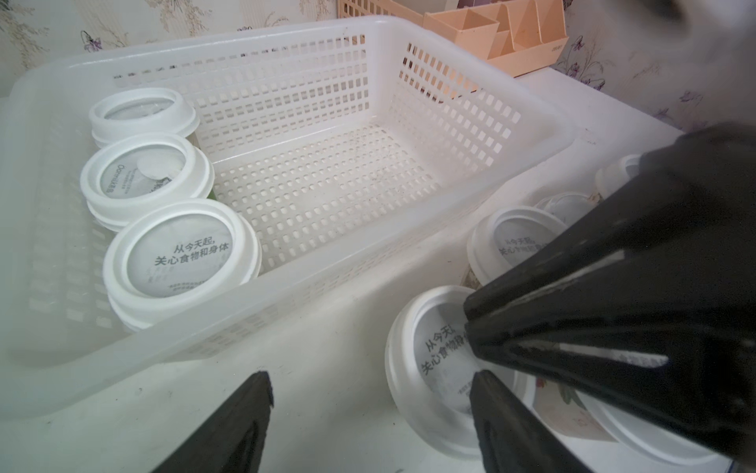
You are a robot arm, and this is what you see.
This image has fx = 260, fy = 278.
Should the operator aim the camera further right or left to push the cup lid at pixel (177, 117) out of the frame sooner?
Right
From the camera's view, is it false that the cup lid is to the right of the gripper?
Yes
